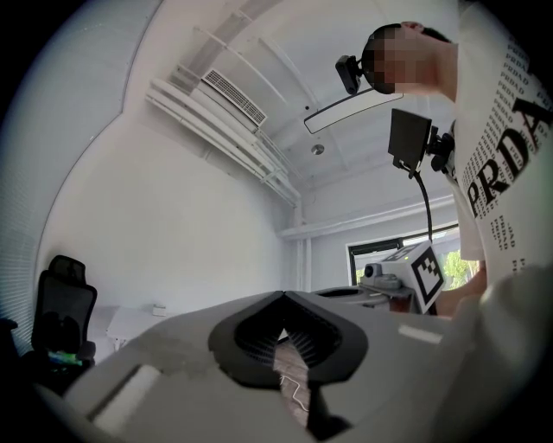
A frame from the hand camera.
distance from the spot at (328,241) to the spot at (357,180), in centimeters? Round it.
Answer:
Approximately 135 centimeters
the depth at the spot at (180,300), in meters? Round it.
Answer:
Approximately 1.09 meters
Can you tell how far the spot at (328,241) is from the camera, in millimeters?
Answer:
Approximately 2315 millimeters
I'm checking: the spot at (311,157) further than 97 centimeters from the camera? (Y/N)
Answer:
Y
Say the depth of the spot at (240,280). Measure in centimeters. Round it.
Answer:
Approximately 174 centimeters
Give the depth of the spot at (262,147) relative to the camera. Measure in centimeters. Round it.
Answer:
Approximately 187 centimeters
